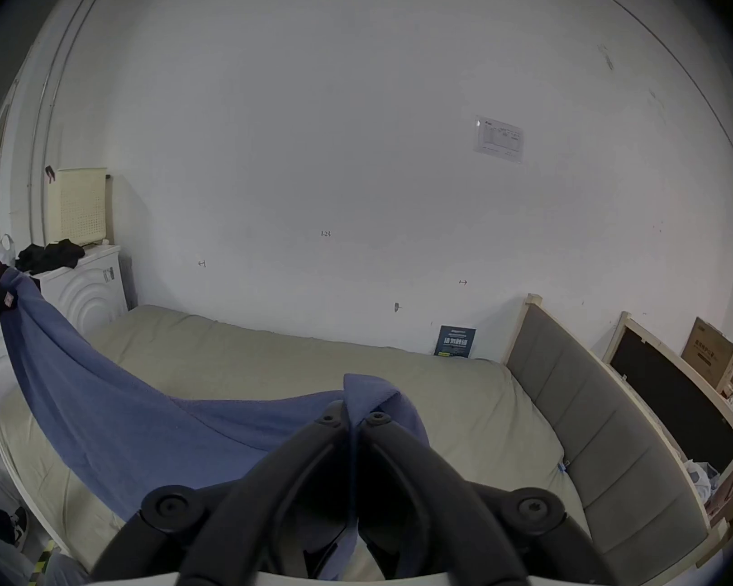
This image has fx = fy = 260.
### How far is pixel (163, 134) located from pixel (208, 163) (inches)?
16

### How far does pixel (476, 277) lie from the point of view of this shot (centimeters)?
108

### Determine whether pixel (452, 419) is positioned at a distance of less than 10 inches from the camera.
No.

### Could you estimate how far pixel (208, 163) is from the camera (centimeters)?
98

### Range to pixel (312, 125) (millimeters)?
916

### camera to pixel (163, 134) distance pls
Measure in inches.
36

